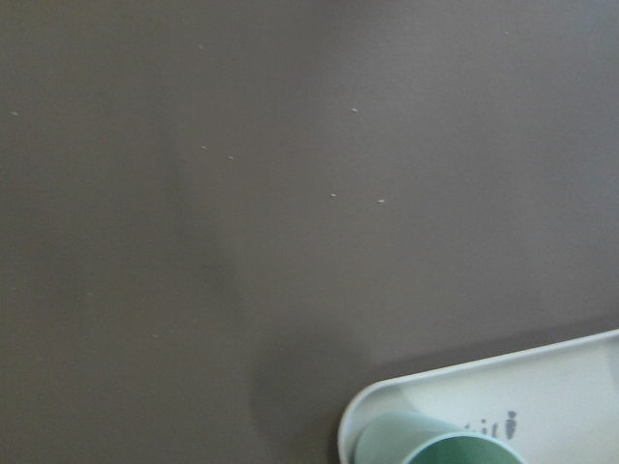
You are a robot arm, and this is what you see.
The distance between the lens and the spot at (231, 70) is 28.3 cm.
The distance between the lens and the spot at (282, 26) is 29.2 cm.
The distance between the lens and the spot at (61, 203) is 25.8 cm.
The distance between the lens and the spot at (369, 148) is 29.1 cm.
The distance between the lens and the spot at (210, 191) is 27.2 cm.
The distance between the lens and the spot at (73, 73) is 26.8 cm.
